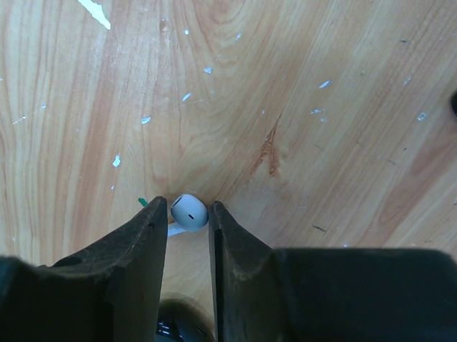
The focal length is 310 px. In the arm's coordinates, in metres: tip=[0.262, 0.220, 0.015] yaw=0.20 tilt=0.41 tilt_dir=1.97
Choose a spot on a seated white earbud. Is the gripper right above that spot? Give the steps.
Seated white earbud: at (188, 208)
Where the gripper would land: (186, 205)
Error right in the image ~ 0.000 m
Error up in the image ~ -0.001 m
Image right, in the arm's axes = (cos(yaw), sin(yaw)) = (cos(0.20), sin(0.20)) = (0.980, 0.199)
Image up, in the arm's axes = (-sin(yaw), cos(yaw)) = (-0.199, 0.980)
Move = error right * image right + error up * image up = 0.000 * (0.980, 0.199) + (-0.001) * (-0.199, 0.980) = (0.000, -0.001) m
New position = tip + move = (0.262, 0.220) + (0.000, -0.001) = (0.262, 0.219) m
Length of the move = sqrt(0.000**2 + (-0.001)**2) = 0.001 m
Lined up (within 0.02 m)? 0.001 < 0.02, so yes
